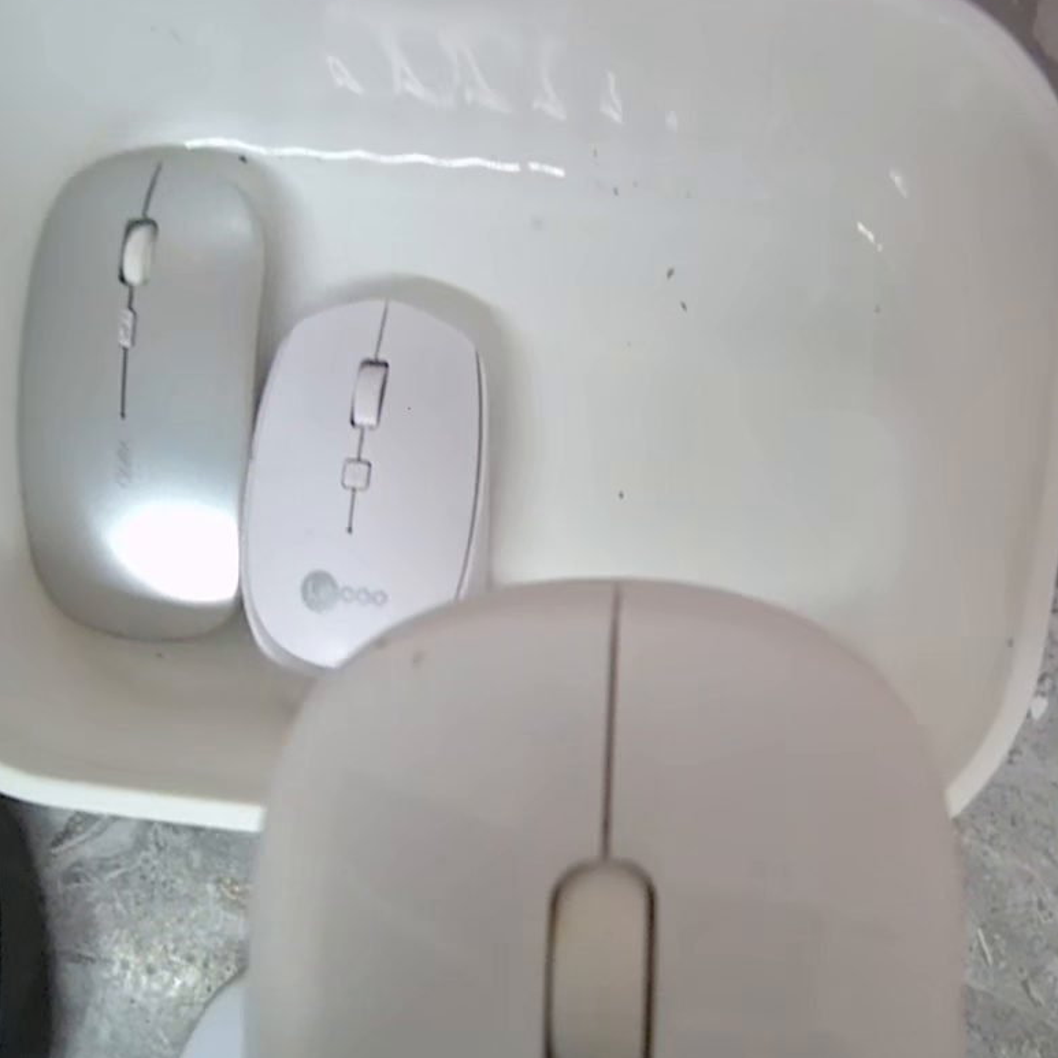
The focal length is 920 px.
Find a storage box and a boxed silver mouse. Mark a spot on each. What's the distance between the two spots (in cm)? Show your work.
Storage box: at (977, 274), depth ≈ 20.7 cm
Boxed silver mouse: at (145, 390), depth ≈ 22.4 cm
Offset across the image ≈ 19.7 cm
Depth offset = 22.4 - 20.7 = 1.7 cm
Total distance = √(offset across the image² + depth offset²) = √(19.7² + 1.7²) = 19.8 cm
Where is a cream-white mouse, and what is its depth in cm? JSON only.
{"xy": [608, 1013], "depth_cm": 6.7}
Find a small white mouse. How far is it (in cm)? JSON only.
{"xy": [364, 475], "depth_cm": 21.8}
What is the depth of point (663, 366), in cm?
24.1
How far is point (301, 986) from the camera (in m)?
0.068
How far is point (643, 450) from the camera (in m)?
0.243
